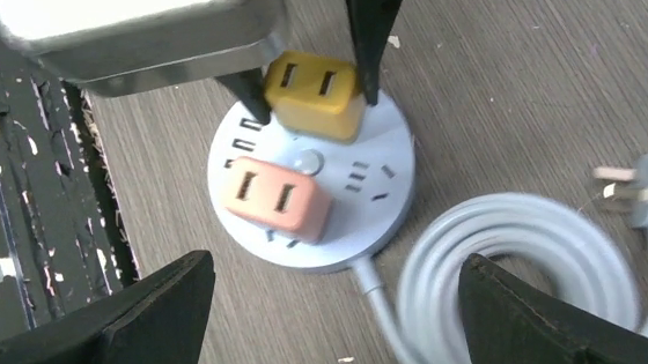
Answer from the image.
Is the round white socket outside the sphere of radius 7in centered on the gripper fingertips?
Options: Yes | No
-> No
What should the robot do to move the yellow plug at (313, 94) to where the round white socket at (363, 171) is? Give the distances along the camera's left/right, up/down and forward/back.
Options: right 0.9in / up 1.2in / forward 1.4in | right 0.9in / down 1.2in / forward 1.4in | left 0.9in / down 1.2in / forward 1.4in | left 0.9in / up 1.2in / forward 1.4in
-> right 0.9in / down 1.2in / forward 1.4in
